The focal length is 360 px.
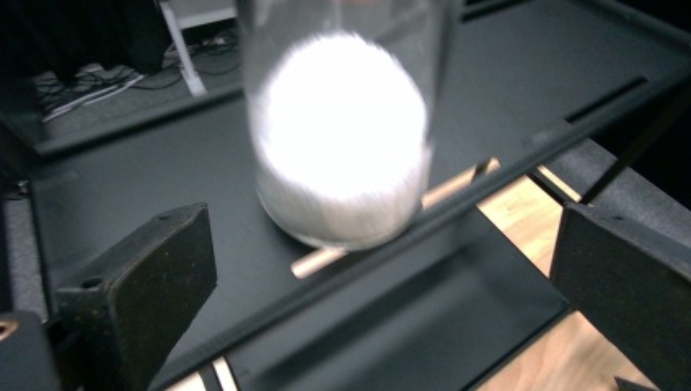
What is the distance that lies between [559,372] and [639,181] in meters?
1.032

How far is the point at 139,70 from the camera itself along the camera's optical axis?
5.742 ft

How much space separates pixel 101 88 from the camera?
5.546ft

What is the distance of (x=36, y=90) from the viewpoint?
1.675m

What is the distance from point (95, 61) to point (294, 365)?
2.084 meters

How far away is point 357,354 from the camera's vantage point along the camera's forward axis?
0.388 metres

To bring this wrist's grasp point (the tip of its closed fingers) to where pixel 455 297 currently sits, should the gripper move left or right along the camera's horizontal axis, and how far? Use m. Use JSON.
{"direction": "right", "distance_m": 0.124}

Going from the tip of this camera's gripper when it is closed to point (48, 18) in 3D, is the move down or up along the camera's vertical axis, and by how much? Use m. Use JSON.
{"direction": "up", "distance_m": 0.824}

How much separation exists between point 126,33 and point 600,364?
2.172 m

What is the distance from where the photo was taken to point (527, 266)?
45.6 centimetres

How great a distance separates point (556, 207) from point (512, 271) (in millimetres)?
142

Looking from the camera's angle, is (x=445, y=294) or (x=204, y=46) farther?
(x=204, y=46)

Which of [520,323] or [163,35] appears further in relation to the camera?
[163,35]

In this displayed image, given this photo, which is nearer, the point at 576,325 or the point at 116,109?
the point at 576,325

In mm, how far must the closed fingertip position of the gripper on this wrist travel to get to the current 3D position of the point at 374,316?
330

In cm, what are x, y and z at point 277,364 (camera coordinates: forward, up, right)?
(38.1, -18.2, -7.3)

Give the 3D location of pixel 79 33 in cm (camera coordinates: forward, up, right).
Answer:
(172.2, 79.8, -131.0)

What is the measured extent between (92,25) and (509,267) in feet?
6.836

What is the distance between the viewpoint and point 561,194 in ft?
1.214

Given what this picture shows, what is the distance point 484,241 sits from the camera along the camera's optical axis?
0.477 m

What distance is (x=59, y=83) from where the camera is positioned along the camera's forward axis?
5.607 ft

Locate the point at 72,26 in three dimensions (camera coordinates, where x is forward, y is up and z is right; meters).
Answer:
(1.691, 0.815, -1.316)

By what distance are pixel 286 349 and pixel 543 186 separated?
334 millimetres

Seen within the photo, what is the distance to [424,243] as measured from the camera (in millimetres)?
474

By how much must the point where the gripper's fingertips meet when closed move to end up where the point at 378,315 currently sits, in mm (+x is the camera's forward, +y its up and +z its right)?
(301, -133, 29)
